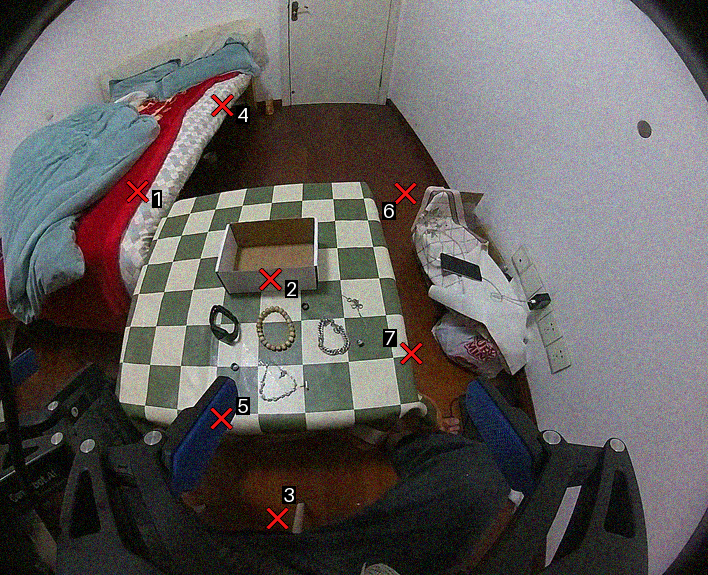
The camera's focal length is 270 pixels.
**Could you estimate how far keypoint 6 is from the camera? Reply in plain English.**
It's about 133.9 cm away.

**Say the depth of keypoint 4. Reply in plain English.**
It's 102.6 cm away.

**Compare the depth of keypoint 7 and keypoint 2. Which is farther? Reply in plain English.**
Keypoint 7 is the farther one.

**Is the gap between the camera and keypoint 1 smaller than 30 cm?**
No

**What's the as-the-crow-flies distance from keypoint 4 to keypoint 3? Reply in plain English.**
About 177.2 cm apart.

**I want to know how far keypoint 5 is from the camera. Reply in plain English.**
Around 8.8 cm.

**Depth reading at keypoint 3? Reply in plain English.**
Its depth is about 59.8 cm.

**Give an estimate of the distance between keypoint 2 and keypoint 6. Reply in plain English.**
110.5 cm

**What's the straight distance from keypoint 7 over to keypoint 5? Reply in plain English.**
About 86.9 cm.

